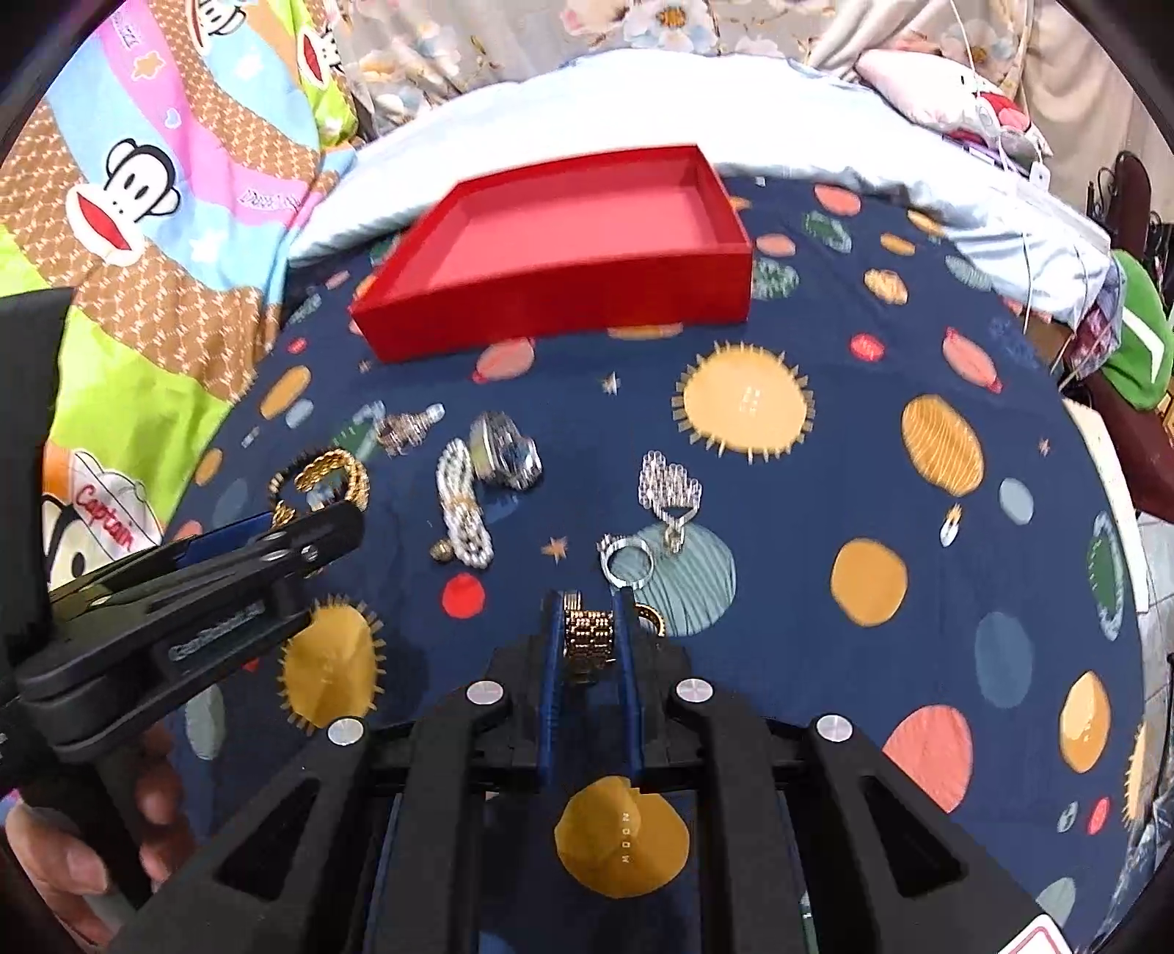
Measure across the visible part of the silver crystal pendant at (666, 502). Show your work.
Real size ≈ 2.7 cm
Edges: (638, 490), (695, 515)
Size in the image = √((695 - 638)² + (515 - 490)²) = 62 px
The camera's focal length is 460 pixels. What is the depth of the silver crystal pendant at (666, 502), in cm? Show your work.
Depth = focal length × real size / size in the image = 460 × 2.7 / 62 = 20.0 cm
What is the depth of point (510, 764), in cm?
6.2
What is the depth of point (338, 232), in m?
0.409
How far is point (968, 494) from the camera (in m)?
0.160
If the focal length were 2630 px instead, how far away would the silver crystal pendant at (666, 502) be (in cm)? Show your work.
Depth = focal length × real size / size in the image = 2630 × 2.7 / 62 = 114.5 cm
